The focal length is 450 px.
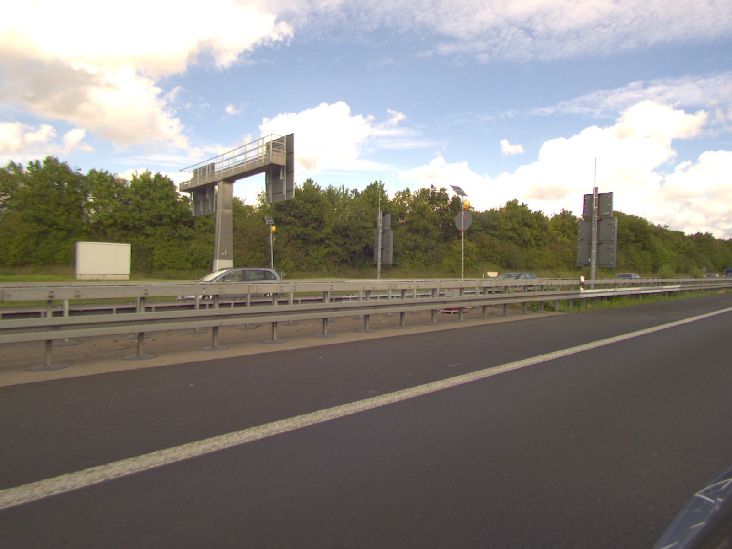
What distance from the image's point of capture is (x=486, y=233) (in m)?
69.7

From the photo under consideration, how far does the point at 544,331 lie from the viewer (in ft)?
37.2

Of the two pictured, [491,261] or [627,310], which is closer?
[627,310]

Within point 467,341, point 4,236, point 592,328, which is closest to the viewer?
point 467,341

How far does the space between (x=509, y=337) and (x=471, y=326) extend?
1.88 m

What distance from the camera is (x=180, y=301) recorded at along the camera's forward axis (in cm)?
1067

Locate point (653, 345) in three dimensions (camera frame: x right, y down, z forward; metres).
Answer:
(5.77, 1.38, 9.46)

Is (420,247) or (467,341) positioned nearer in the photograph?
(467,341)

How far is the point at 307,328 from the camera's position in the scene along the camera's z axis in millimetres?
11245

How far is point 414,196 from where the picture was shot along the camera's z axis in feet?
219

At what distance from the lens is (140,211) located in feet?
150

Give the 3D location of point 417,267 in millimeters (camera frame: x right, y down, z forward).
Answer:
(6657, -836, 59643)

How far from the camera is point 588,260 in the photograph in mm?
24663

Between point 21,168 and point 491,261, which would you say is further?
point 491,261

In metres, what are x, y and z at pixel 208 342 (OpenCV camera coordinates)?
(-3.13, 1.31, 8.93)

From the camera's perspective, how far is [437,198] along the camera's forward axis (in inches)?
2585

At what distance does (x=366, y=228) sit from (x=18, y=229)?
34.8m

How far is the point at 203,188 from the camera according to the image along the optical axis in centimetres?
3351

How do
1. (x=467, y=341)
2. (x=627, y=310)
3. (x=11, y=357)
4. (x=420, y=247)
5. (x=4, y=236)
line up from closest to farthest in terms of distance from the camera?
1. (x=11, y=357)
2. (x=467, y=341)
3. (x=627, y=310)
4. (x=4, y=236)
5. (x=420, y=247)

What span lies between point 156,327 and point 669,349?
9390 millimetres

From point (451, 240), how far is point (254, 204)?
2797 cm

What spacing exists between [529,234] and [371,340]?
7076cm

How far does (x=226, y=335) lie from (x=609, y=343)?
320 inches
